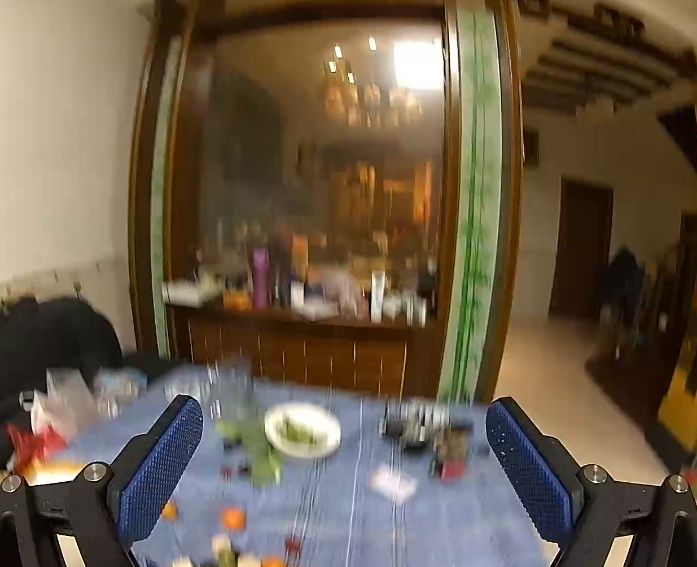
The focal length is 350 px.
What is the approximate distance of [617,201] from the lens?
12.575 ft

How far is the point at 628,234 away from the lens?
12.650 feet

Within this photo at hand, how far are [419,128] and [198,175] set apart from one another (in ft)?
3.56

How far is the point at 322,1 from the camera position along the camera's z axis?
3.999 feet

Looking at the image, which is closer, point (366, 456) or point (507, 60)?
point (366, 456)

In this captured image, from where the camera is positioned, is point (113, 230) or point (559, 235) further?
point (559, 235)

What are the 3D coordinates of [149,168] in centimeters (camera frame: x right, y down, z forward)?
(-102.1, -60.6, 150.4)

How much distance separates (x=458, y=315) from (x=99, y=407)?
1.44 meters

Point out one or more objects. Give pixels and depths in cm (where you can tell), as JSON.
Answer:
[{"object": "paper card", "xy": [394, 482], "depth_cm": 56.3}, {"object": "glass jug", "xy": [233, 391]}, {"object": "wooden cabinet", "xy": [304, 343], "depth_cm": 136.1}]

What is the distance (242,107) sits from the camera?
149.4 centimetres

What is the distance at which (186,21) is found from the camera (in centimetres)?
125.7

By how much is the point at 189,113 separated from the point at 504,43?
1.49 metres

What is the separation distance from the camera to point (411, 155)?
4.559 feet

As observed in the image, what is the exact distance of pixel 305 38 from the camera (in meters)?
1.38

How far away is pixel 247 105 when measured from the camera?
1489 mm

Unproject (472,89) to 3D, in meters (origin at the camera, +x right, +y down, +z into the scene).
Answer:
(0.533, -0.840, 1.259)

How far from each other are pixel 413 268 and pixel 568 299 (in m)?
3.98

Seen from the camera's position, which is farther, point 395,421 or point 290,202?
point 290,202
